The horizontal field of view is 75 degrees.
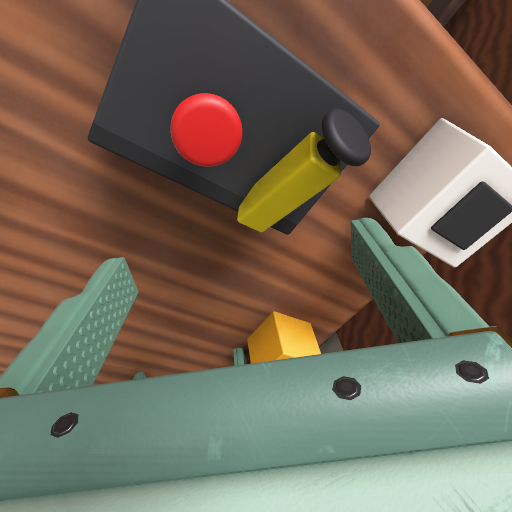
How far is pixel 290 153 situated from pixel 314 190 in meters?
0.021

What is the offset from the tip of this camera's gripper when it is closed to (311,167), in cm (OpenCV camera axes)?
(3.1, -3.9, -0.9)

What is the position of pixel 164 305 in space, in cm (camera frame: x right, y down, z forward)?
(-8.3, 4.5, 30.4)

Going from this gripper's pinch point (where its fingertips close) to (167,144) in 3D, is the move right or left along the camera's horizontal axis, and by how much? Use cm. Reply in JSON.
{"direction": "left", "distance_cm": 3.5}

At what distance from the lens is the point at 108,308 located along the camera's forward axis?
12.9cm

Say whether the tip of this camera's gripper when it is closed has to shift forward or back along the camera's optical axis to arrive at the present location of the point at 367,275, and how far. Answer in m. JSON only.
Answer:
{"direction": "back", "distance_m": 0.025}

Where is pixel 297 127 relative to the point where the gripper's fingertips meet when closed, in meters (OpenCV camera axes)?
(0.028, -0.064, 0.012)

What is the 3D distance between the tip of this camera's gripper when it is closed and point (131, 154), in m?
0.072

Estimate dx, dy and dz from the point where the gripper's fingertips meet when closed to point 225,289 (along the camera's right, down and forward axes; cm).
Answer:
(-2.0, 2.9, 15.0)

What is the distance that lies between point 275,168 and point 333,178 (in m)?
0.032

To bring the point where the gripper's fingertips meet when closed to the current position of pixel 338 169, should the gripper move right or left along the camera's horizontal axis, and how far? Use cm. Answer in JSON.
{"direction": "right", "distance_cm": 4.4}

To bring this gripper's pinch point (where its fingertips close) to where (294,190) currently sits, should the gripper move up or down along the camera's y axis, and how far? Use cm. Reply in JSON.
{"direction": "up", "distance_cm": 3.2}

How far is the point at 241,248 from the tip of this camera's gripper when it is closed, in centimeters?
12.2

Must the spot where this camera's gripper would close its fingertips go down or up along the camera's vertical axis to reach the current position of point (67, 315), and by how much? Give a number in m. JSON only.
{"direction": "down", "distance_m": 0.019}

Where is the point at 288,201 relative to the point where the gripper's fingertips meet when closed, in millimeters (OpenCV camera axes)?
(24, -28, 13)

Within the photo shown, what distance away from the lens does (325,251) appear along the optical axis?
0.952 feet

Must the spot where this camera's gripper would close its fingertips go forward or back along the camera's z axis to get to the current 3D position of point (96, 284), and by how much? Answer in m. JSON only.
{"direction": "back", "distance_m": 0.021}

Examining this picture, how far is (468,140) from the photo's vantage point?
201 millimetres

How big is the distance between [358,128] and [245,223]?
0.246 ft

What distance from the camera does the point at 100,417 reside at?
0.060 metres
